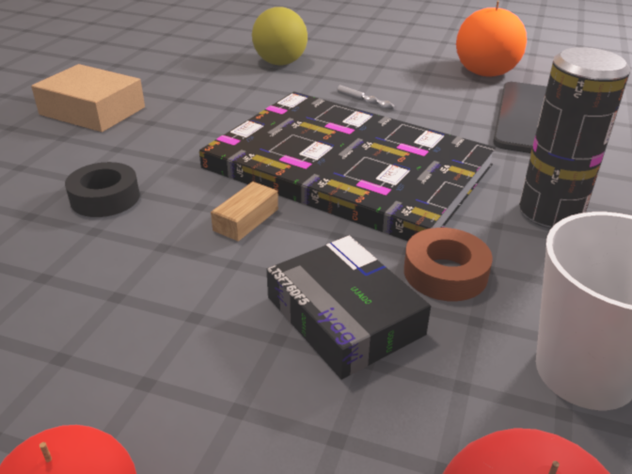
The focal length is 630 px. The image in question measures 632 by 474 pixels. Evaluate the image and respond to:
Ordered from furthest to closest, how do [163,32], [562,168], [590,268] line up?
[163,32]
[562,168]
[590,268]

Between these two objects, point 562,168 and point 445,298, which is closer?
point 445,298

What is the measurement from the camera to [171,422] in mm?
353

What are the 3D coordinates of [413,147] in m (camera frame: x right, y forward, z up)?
(0.089, 0.573, 0.082)

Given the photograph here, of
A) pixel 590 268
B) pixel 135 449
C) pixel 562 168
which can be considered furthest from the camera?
pixel 562 168

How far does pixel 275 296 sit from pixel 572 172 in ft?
0.791

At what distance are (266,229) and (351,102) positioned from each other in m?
0.249

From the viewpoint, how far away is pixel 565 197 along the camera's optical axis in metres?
0.479

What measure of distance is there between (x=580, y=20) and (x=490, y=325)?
0.713 meters

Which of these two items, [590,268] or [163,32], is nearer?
[590,268]

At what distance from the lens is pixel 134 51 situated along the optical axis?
80.5 cm

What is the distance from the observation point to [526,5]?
0.996 meters

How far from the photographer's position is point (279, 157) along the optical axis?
555mm

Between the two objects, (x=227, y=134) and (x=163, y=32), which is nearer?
(x=227, y=134)

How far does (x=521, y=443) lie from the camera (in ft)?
0.838

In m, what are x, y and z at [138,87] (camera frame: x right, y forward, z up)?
(-0.182, 0.657, 0.153)

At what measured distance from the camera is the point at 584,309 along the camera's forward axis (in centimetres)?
31.5

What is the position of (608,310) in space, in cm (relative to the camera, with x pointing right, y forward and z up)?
(14.4, 30.4, -3.6)

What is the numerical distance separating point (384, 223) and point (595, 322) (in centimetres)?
20.6

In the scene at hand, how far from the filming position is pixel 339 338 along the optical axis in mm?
367

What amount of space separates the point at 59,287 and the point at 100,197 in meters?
0.088

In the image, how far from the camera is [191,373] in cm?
38.1

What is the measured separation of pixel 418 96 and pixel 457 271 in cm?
33.3
